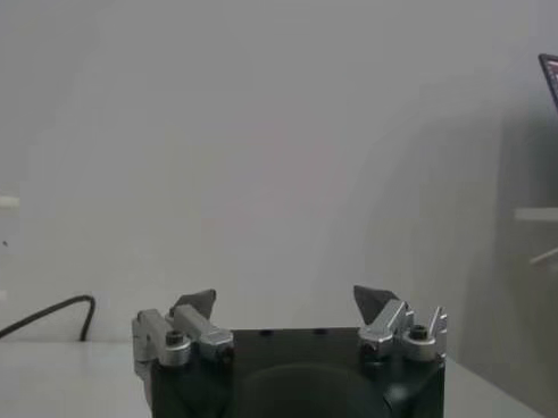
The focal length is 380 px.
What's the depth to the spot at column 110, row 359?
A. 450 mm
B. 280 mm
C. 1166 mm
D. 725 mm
A.
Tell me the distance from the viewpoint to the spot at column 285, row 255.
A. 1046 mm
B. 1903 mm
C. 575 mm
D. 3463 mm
C.
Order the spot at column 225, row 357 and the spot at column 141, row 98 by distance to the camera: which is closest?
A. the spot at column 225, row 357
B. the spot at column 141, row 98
A.
